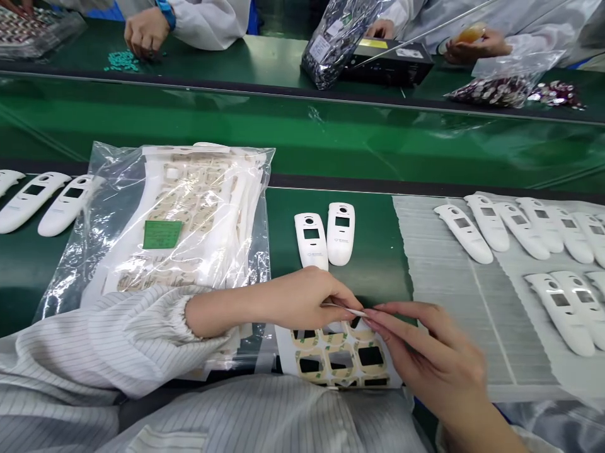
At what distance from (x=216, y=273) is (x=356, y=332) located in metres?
0.188

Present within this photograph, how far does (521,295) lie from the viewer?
31.5cm

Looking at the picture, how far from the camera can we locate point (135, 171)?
0.997 ft

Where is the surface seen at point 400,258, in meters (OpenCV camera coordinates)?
(0.153, 0.066, 0.324)

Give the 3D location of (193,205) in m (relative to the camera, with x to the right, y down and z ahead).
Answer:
(-0.161, -0.040, 0.277)

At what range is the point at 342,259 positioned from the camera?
29.7 cm

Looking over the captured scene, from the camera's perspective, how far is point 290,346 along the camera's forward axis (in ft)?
0.696

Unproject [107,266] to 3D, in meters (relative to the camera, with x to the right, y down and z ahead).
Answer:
(-0.248, 0.068, 0.232)

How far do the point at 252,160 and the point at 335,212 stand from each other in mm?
181

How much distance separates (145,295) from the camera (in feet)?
0.560

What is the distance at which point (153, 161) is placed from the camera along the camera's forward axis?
0.919 ft

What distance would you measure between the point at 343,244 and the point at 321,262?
0.157 ft

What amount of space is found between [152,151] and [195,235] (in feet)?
0.581

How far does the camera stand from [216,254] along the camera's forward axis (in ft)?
0.858

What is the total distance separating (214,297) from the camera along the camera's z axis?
6.98 inches

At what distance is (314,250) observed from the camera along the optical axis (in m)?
0.293

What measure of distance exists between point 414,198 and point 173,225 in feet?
1.323

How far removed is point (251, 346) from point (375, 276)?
8.13 inches
